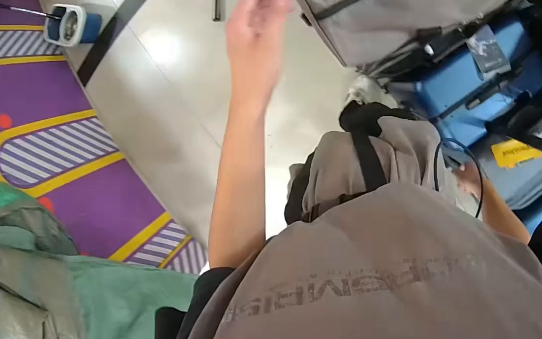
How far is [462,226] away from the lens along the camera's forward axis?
252mm

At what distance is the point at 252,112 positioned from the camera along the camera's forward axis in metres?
0.316

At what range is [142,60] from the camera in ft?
5.255

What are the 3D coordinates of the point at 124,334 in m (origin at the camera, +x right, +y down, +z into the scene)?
(-0.555, 0.574, 0.884)

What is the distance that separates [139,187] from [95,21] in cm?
117.9

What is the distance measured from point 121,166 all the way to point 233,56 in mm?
1555

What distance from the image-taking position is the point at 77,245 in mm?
1090

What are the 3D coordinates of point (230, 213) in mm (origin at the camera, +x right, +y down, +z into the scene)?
(-49, 52, 361)

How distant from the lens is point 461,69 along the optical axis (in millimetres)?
664

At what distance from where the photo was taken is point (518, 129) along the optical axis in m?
0.638

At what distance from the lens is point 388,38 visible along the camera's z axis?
1.446 ft

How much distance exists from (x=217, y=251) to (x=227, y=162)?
4.54 inches

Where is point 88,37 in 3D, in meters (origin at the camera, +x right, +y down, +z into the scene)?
(-1.252, -0.846, 1.609)

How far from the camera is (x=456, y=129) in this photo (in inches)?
27.90

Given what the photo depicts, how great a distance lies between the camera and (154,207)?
6.026 feet
